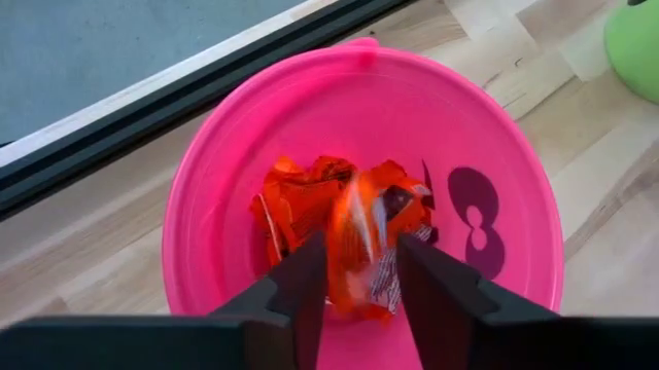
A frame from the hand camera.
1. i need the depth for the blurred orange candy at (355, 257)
~14.7 cm
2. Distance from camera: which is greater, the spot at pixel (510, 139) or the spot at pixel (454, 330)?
the spot at pixel (510, 139)
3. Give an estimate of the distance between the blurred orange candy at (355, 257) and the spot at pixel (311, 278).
~7.5 cm
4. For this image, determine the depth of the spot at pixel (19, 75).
~100.9 cm
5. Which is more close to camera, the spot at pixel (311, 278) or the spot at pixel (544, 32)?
the spot at pixel (311, 278)
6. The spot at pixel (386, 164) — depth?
~18.0 cm
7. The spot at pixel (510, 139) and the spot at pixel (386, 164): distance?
~6.3 cm
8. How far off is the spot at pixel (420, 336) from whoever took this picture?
~8.4 cm
